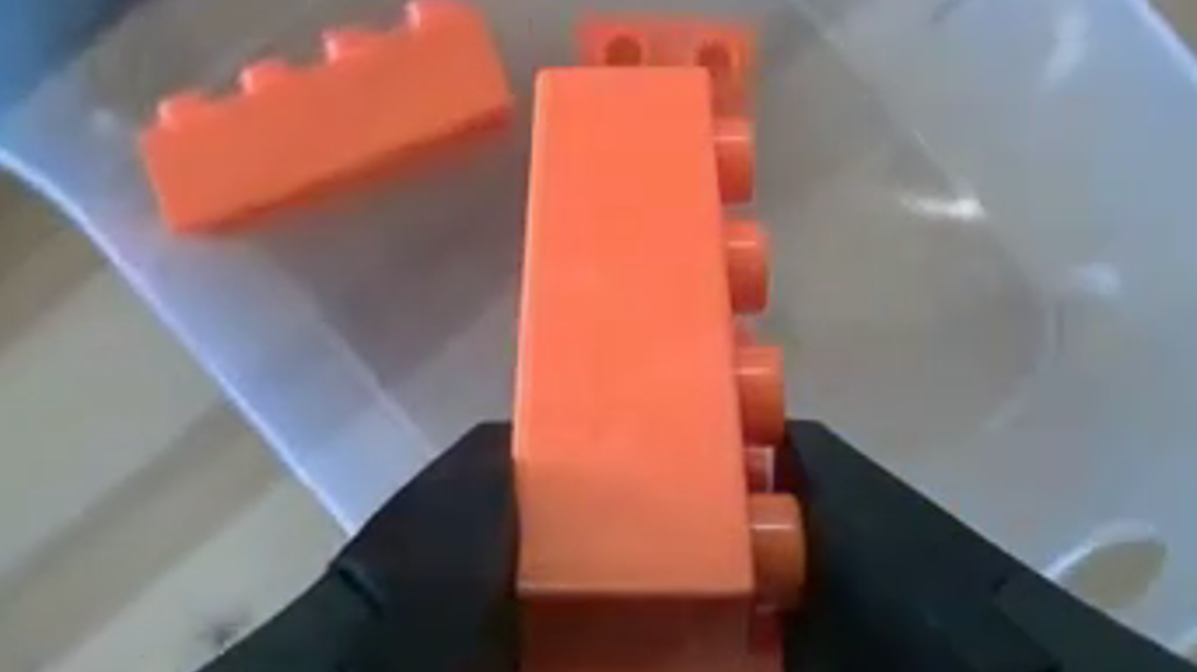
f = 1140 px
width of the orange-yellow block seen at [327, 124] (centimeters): 2.2
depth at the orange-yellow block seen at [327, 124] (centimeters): 19.4
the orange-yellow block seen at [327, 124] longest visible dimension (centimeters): 6.3
